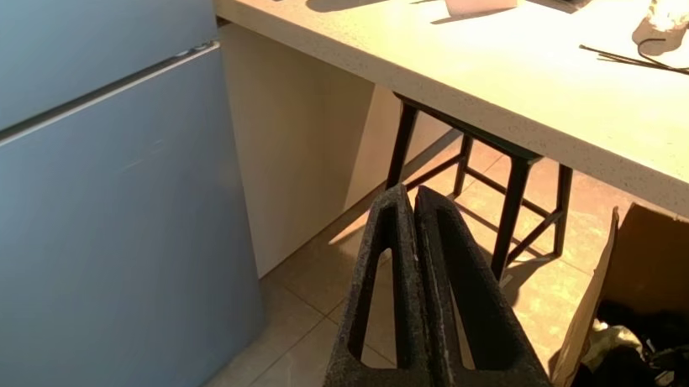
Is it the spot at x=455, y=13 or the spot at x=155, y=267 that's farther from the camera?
the spot at x=155, y=267
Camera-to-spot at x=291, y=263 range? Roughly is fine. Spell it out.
one hundred forty-nine centimetres
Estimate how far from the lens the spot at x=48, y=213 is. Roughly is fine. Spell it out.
seventy-six centimetres
